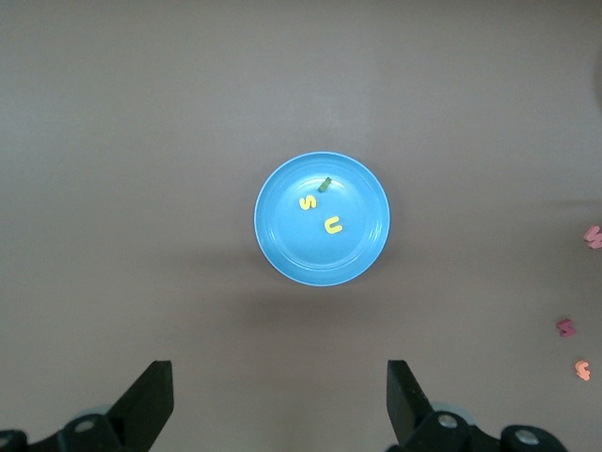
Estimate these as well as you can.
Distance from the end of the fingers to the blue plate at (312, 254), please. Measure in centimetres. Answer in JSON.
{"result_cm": 39.3}
